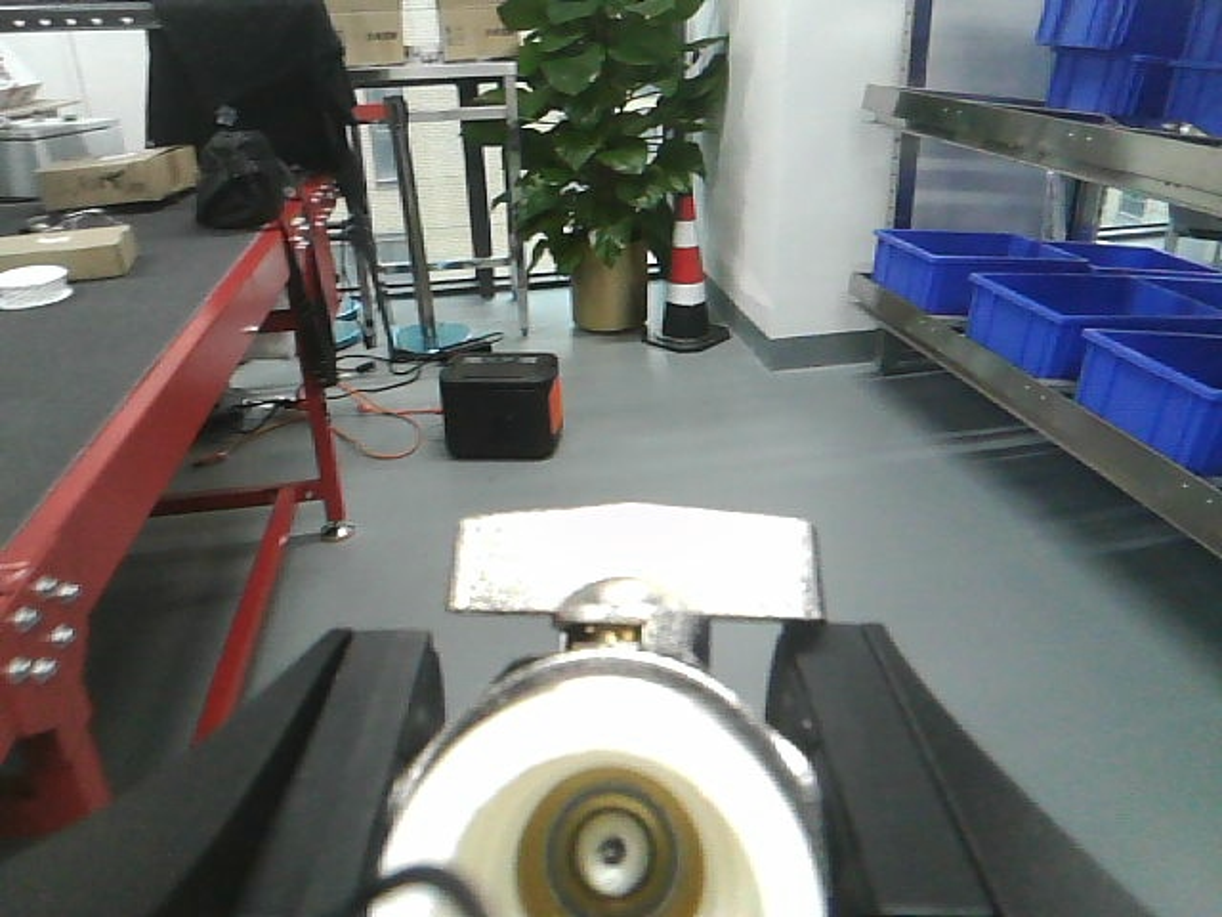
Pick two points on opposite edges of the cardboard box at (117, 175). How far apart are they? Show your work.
Real size ≈ 10.2 cm
Edges: (115, 156), (121, 203)
Apparent size = √((121 − 115)² + (203 − 156)²) = 47 px
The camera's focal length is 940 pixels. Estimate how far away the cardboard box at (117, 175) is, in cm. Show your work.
Distance from the camera = focal length × real size / apparent size = 940 × 10.2 / 47 = 204.0 cm
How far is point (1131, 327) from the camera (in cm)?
204.6
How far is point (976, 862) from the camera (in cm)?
7.8
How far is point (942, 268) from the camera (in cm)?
248.6
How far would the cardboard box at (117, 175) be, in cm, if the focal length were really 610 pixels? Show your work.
Distance from the camera = focal length × real size / apparent size = 610 × 10.2 / 47 = 132.4 cm
